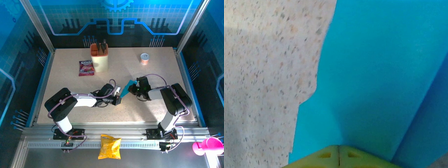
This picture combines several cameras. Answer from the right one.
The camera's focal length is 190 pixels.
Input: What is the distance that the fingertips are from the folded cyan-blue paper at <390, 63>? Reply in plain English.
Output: approx 2.0 in
